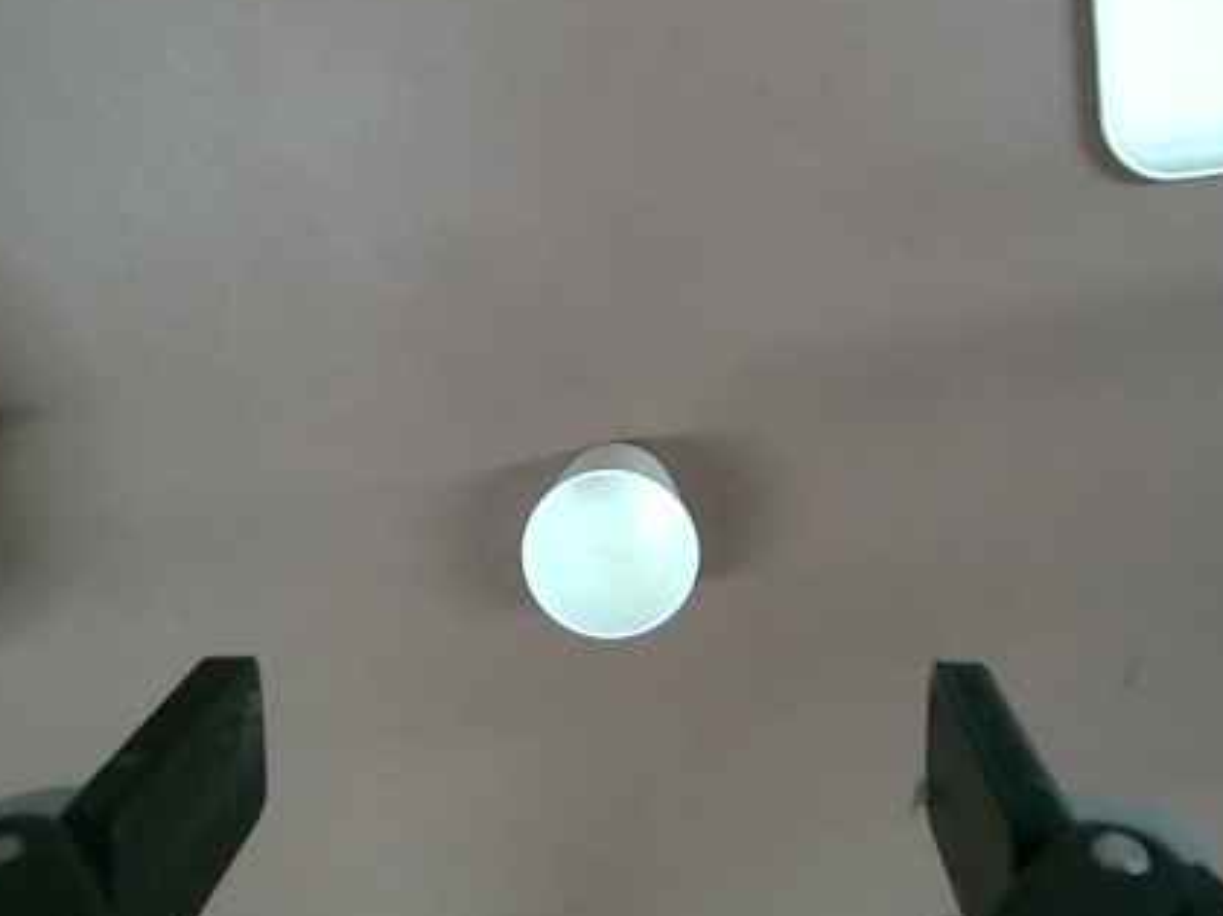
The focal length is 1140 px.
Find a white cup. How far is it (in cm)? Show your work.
Pixel: (640, 576)
Endpoints: (548, 612), (672, 488)
Size in the image = √((672 - 548)² + (612 - 488)²) = 175 px
Actual size ≈ 7.8 cm
Depth = focal length × actual size / size in the image = 1140 × 7.8 / 175 = 50.8 cm
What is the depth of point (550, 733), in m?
0.594
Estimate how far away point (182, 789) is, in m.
0.128
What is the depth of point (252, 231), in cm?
55.6
